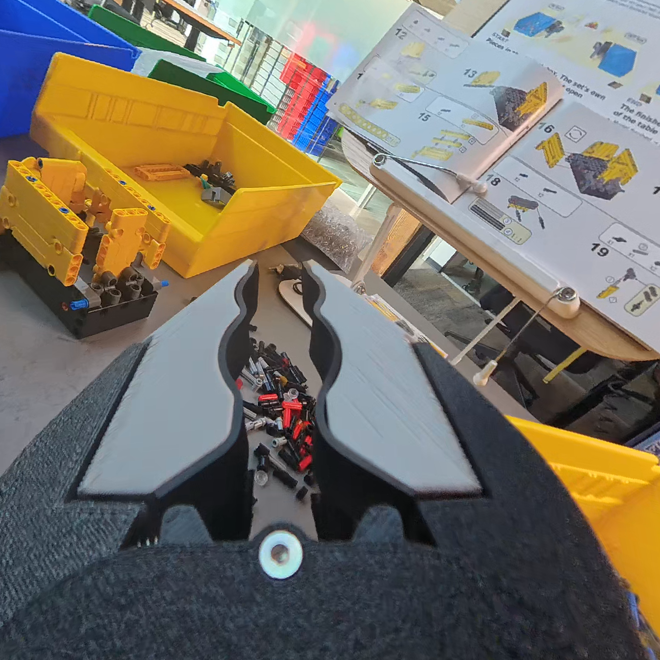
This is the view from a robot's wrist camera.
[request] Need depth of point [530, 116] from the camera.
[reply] 33.8 centimetres.
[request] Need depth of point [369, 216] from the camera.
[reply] 423.2 centimetres.
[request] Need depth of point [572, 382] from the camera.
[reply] 320.6 centimetres.
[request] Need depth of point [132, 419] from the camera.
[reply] 7.2 centimetres.
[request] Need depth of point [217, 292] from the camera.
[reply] 11.0 centimetres.
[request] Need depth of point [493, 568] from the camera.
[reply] 5.9 centimetres.
